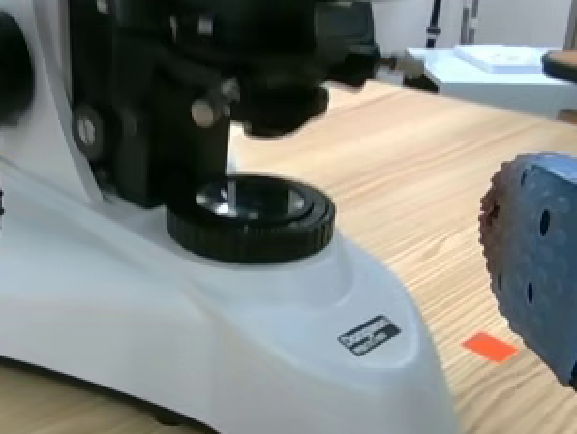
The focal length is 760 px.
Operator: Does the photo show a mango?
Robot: no
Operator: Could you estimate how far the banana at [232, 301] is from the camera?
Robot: no banana in view
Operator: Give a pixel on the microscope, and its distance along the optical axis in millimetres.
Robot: [213, 202], 289 millimeters
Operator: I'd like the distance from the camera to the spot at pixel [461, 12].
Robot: approximately 2425 millimeters
